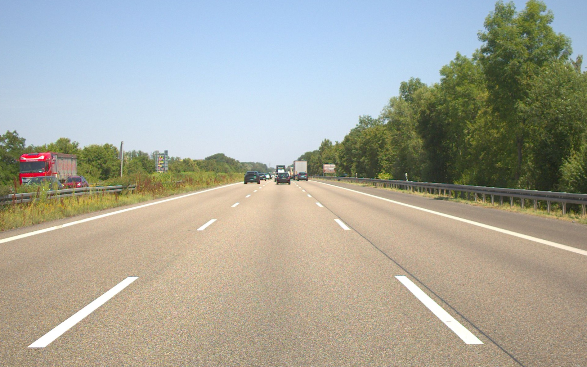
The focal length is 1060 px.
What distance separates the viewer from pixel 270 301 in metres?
12.1

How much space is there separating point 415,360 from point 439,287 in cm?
538

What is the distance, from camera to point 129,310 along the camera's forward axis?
11.4 metres

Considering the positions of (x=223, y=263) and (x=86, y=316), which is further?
(x=223, y=263)

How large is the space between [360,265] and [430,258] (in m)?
1.67

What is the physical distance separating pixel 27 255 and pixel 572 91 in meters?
29.8

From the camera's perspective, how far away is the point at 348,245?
2128cm

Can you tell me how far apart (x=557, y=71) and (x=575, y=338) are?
3953 cm

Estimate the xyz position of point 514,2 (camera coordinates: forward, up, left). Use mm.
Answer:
(52629, 8909, -10935)

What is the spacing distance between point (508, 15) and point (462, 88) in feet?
63.0

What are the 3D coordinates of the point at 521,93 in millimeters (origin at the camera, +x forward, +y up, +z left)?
(53099, 4472, -11402)

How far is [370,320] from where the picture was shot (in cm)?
1072

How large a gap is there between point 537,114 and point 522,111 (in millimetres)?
1362

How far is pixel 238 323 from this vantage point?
1038 cm

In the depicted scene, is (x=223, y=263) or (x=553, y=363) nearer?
(x=553, y=363)

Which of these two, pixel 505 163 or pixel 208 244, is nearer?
pixel 208 244

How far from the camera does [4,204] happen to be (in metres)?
31.3

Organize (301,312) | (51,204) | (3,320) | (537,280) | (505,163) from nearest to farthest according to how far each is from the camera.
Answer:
(3,320) → (301,312) → (537,280) → (51,204) → (505,163)

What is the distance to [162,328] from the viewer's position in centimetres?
1018

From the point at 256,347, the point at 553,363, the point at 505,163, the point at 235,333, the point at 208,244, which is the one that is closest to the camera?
the point at 553,363

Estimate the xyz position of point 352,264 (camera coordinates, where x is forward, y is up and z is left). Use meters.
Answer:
(17.04, -1.29, -0.94)

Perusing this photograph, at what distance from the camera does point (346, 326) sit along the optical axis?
33.7 feet

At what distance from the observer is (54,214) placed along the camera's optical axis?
32527 mm
